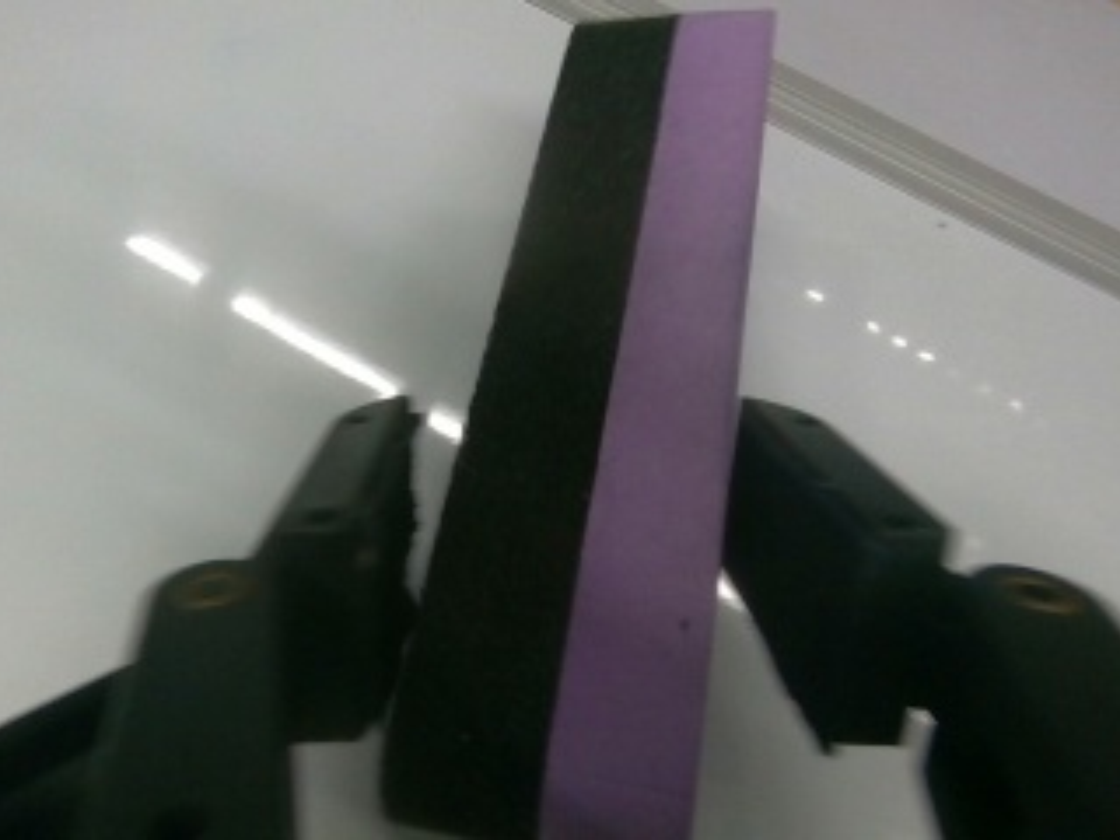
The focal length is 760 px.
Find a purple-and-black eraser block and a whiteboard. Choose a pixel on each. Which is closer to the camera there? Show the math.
Purple-and-black eraser block: pixel (544, 719), depth ≈ 7.3 cm
Whiteboard: pixel (40, 428), depth ≈ 12.3 cm
Depths: 7.3 < 12.3
Closer to the camera: purple-and-black eraser block
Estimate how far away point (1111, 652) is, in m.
0.058
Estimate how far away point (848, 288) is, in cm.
15.6
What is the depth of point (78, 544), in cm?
11.7
